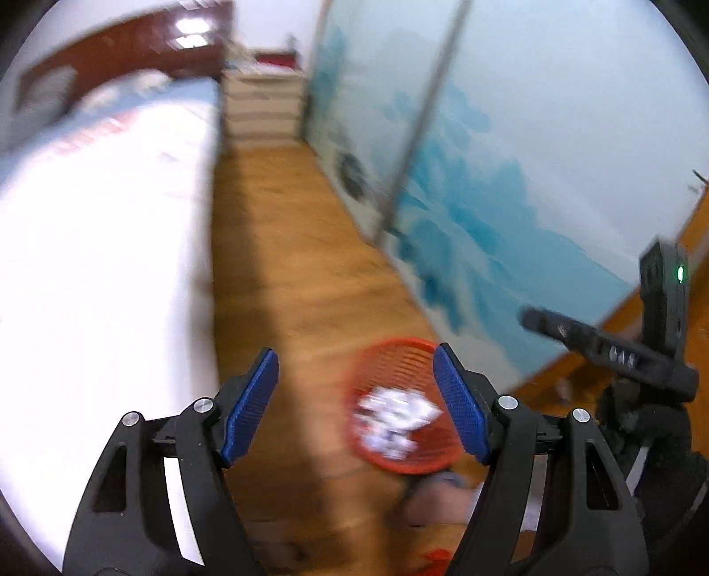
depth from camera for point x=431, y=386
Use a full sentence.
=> Relative to the camera, point x=431, y=386 sits at a depth of 0.576m.
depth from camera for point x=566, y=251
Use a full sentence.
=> Relative to the camera, point x=566, y=251 sits at a depth of 0.437m.
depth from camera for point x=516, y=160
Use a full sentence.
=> Relative to the camera, point x=516, y=160 sits at a depth of 0.500m.
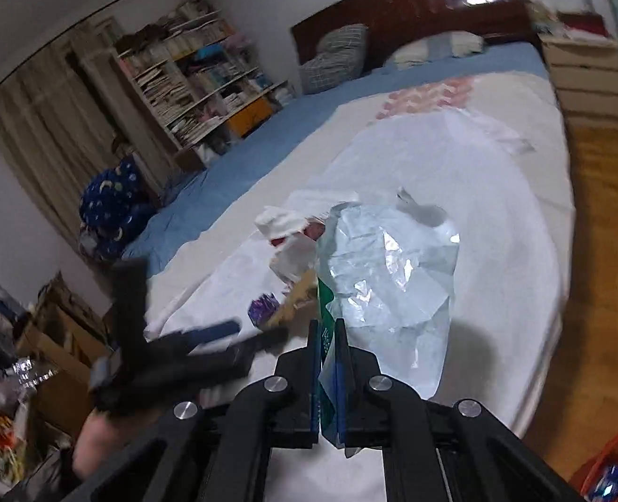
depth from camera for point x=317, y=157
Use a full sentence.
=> Relative to the camera, point x=317, y=157 sits at a depth of 0.891m.
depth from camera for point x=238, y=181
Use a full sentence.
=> Relative to the camera, point x=238, y=181 sits at a depth of 1.182m.
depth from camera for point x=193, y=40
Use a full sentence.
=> Relative to the camera, point x=193, y=40 sits at a depth of 2.128m.
